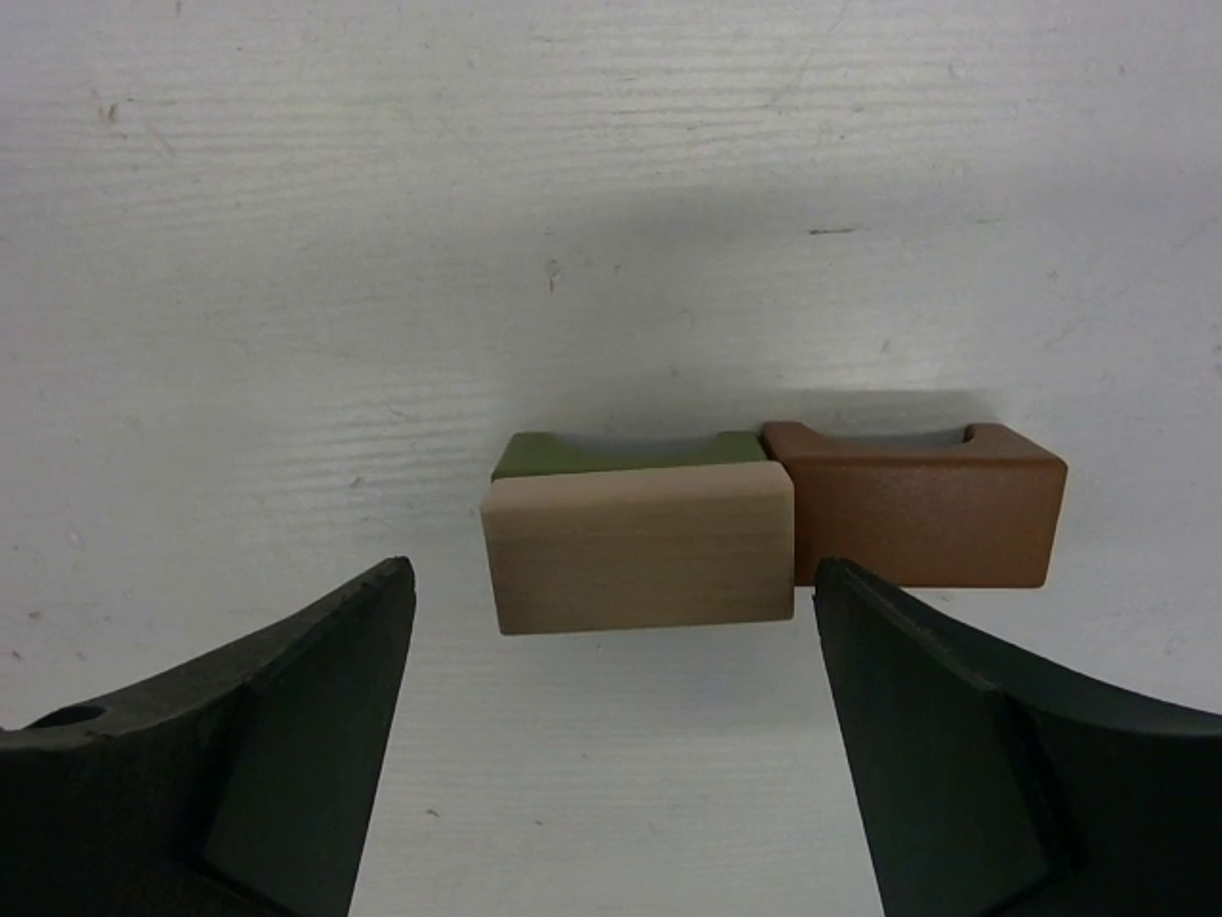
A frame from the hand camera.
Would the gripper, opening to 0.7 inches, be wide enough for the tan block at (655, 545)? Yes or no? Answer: No.
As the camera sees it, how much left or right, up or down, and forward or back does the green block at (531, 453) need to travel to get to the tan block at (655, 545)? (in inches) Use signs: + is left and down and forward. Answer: (-1, 1, -1)
